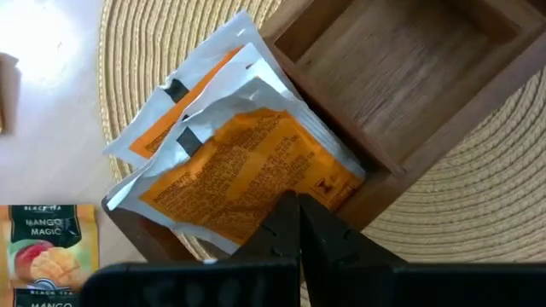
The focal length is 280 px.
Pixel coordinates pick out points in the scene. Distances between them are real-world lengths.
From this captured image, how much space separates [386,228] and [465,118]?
7.3 centimetres

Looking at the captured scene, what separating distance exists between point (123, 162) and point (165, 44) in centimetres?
7.6

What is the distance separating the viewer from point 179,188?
9.5 cm

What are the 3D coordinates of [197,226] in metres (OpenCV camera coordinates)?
(-0.029, 0.026, 0.102)

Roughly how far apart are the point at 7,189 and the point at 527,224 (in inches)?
12.37

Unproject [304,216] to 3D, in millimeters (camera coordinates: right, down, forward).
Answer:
(9, 19, 85)

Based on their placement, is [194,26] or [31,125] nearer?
[194,26]

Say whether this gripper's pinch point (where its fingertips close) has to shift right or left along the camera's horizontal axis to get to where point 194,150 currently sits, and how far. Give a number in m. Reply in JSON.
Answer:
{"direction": "left", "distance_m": 0.037}

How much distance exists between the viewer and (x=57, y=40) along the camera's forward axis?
0.178 m

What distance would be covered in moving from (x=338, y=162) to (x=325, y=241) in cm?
3.9

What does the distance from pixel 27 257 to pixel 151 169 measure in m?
0.165

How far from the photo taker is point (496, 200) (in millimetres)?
136

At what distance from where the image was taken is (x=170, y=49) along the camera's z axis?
6.35 inches

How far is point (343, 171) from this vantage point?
0.103 meters

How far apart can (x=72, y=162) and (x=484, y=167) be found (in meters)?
0.241

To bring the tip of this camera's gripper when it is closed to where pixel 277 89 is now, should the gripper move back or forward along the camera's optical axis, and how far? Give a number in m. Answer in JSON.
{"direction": "back", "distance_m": 0.021}

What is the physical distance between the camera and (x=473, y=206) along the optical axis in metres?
0.139

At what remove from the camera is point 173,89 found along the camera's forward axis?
9.7 centimetres

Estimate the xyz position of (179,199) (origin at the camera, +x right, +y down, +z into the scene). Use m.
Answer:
(-0.034, 0.015, 0.097)

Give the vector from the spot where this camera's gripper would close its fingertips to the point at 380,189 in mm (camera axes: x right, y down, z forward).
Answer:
(27, -7, -11)

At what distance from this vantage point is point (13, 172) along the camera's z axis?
188 millimetres

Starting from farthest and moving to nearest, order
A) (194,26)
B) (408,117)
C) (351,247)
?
(194,26) > (408,117) > (351,247)

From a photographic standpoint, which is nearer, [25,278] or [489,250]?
[489,250]

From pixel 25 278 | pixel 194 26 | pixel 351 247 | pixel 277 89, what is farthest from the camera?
pixel 25 278

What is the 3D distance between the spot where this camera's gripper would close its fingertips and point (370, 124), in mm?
57

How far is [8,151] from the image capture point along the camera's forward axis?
188 mm

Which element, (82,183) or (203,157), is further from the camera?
(82,183)
